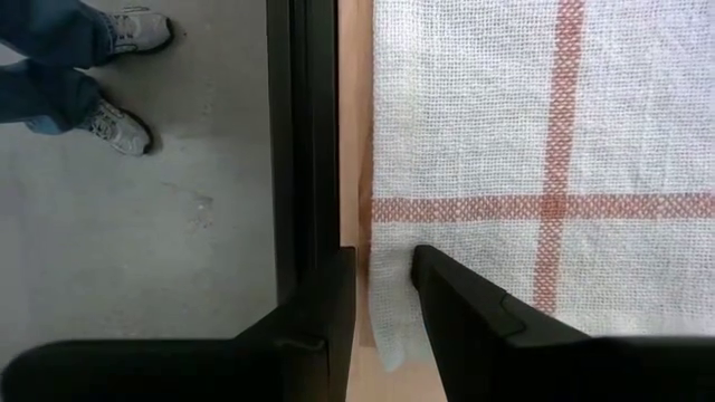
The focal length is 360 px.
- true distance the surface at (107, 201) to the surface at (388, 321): 987 mm
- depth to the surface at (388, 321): 109 mm
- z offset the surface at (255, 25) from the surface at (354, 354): 679 mm
